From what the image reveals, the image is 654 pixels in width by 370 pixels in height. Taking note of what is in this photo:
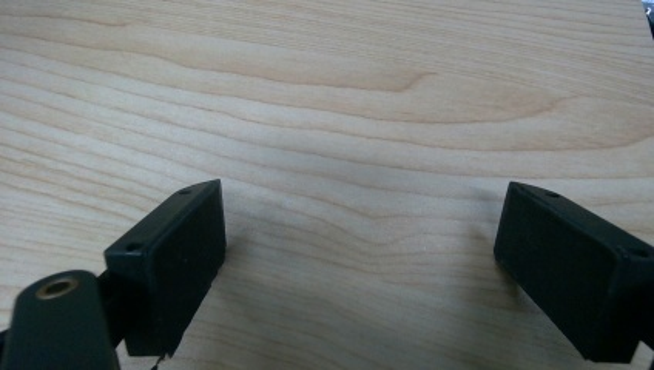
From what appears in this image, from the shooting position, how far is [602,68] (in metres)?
0.135

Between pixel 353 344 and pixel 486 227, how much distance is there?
54 millimetres

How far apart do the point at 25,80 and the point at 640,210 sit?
0.753 feet

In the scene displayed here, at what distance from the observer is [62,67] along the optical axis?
13.8 cm

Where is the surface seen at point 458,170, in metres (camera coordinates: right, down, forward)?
(0.045, -0.005, 0.114)

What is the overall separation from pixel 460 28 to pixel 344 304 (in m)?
0.127

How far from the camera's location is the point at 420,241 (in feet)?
0.336

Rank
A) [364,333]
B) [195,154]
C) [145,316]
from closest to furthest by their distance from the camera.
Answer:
[145,316]
[364,333]
[195,154]

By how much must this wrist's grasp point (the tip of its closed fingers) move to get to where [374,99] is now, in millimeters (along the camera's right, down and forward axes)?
(9, -39, 16)

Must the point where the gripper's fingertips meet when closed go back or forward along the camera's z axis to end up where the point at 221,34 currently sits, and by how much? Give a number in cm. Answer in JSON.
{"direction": "forward", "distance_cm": 3.4}

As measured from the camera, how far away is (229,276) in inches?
3.86

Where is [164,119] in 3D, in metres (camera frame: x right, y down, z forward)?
(-0.060, -0.024, 0.124)

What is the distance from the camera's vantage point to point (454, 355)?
0.088 m

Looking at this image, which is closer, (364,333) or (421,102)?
(364,333)

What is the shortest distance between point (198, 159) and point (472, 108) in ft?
0.335

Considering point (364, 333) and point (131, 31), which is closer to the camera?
point (364, 333)

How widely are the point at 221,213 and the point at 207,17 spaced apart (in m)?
0.108

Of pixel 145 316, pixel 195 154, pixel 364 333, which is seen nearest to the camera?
pixel 145 316

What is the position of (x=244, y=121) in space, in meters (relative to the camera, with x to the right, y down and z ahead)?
(-0.030, -0.024, 0.124)

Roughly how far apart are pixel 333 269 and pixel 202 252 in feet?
0.126

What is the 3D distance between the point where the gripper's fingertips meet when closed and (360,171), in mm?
11

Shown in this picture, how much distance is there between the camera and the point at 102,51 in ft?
0.465

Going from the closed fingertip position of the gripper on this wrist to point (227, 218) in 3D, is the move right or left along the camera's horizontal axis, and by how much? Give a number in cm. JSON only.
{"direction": "left", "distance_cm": 4.0}

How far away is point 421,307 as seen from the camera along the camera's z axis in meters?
0.094

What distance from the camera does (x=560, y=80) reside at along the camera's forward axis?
0.132 m

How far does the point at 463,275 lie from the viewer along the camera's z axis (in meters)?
0.098

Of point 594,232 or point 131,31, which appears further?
point 131,31
